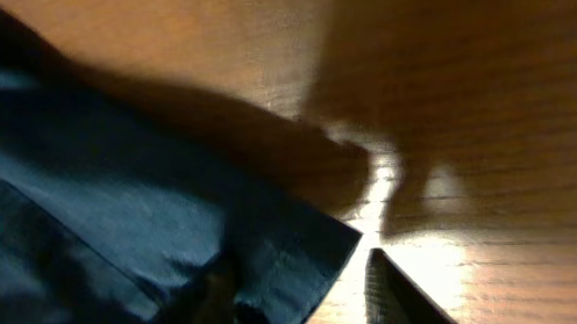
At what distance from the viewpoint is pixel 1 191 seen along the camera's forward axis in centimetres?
13.6

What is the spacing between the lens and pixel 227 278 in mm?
85

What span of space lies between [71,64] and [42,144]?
2.7 centimetres

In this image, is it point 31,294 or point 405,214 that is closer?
point 405,214

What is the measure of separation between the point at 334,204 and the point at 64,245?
10.1 centimetres

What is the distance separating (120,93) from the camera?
0.11 m

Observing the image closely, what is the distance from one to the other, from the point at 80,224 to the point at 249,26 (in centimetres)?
9.1

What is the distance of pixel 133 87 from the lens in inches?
4.26

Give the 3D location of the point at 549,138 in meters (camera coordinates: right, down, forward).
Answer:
(0.054, -0.005, 0.076)

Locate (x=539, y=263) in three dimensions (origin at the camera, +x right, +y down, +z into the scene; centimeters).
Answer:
(6.0, 2.4, 8.9)

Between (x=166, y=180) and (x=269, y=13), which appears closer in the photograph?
(x=269, y=13)

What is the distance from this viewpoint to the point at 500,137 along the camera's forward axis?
7.9 cm

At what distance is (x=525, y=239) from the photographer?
8.7 centimetres

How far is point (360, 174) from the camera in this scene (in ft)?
0.31

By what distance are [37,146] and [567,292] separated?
15.2 centimetres

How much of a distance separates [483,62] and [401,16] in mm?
19

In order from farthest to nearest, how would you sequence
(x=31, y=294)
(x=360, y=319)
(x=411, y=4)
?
1. (x=31, y=294)
2. (x=360, y=319)
3. (x=411, y=4)

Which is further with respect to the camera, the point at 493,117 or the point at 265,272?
the point at 265,272

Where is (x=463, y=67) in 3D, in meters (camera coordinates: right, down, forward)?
(0.036, -0.019, 0.075)

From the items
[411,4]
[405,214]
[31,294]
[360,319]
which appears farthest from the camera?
[31,294]

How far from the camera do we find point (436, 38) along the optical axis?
7.5 cm

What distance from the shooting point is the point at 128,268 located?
13.3 cm
